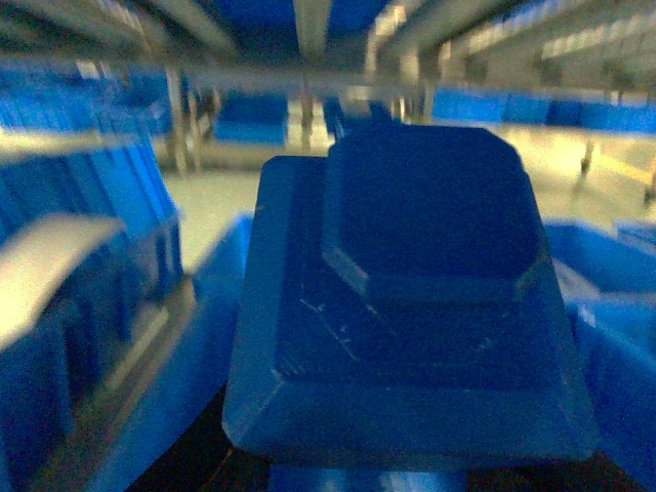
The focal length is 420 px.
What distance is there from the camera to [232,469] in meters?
0.06

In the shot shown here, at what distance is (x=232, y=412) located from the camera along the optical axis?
2.41 inches

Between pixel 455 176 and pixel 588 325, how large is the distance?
0.52m

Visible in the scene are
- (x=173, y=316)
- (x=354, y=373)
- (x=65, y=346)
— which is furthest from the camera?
(x=173, y=316)

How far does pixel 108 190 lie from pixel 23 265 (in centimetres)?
23.2

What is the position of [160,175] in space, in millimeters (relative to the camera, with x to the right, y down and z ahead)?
(-352, -162, 826)

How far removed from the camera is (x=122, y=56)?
2.297ft

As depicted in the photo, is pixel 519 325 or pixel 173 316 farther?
pixel 173 316

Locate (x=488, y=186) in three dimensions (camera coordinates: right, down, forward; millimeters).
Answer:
(23, -11, 64)

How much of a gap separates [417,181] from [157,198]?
81.5 cm

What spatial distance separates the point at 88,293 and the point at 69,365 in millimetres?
86

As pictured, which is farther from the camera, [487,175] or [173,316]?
[173,316]

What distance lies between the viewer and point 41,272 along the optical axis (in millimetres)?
422

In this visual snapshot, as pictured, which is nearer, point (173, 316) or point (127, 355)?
point (127, 355)

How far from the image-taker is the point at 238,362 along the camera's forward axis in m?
0.06

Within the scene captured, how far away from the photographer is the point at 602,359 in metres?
0.47

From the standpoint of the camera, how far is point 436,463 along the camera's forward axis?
62 millimetres

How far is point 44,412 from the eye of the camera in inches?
16.70

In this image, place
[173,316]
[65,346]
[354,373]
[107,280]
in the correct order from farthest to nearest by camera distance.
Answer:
[173,316] > [107,280] > [65,346] > [354,373]

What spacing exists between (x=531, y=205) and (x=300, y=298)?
0.124 feet

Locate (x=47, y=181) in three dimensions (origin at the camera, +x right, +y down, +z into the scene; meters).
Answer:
(-0.357, -0.093, 0.510)

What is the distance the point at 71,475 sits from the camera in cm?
42.0

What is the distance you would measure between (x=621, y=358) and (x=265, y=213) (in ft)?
1.67
